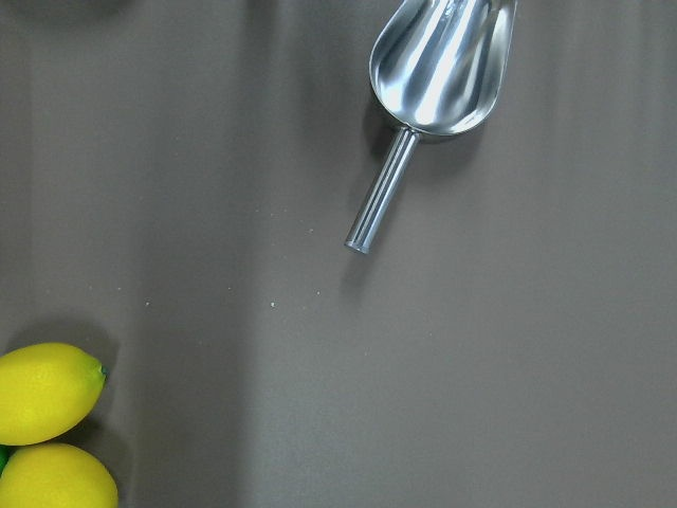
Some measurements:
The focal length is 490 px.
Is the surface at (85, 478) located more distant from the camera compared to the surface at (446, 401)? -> No.
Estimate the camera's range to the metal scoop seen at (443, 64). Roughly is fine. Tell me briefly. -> Its depth is about 375 mm.
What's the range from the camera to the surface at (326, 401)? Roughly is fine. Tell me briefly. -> I'd say 394 mm.
